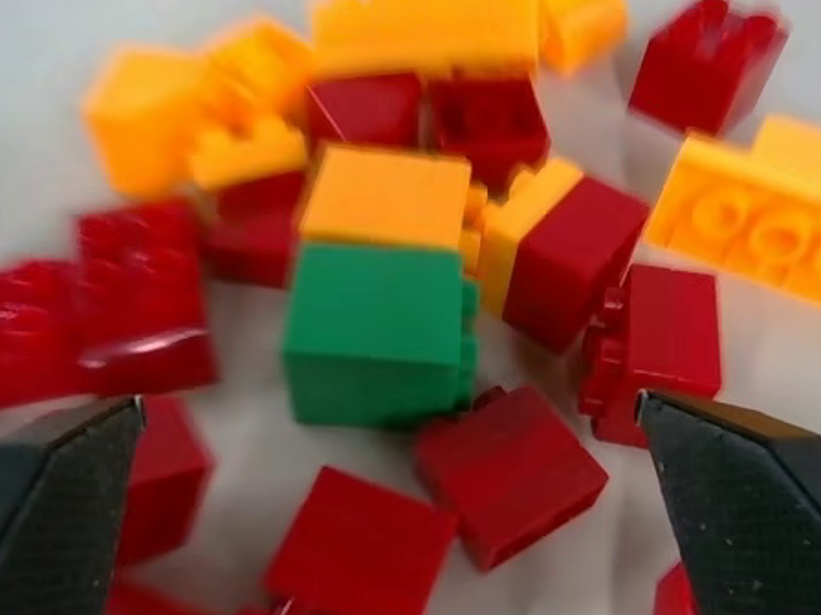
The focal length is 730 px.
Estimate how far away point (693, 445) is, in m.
0.090
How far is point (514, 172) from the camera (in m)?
0.186
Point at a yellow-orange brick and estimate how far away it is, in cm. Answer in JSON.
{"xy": [792, 213], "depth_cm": 17.2}
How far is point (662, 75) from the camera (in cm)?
21.2
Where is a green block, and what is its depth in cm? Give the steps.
Position in the image: (380, 343)
Edge pixels: (287, 331), (474, 340)
Span in pixels = sqrt((474 - 287)^2 + (340 - 331)^2) = 187 px
True span: about 3.9 cm
Depth = focal length * true span / span in pixels = 730 * 3.9 / 187 = 15.2 cm
